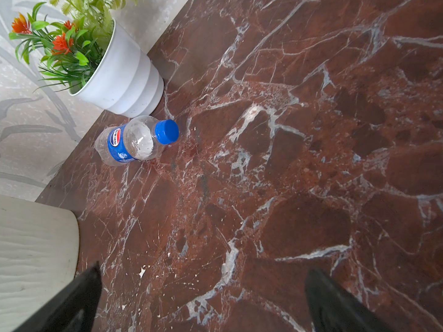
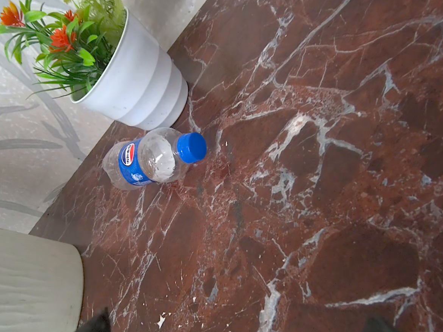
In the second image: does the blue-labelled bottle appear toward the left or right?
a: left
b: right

a

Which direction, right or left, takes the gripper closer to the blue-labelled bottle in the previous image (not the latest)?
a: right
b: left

b

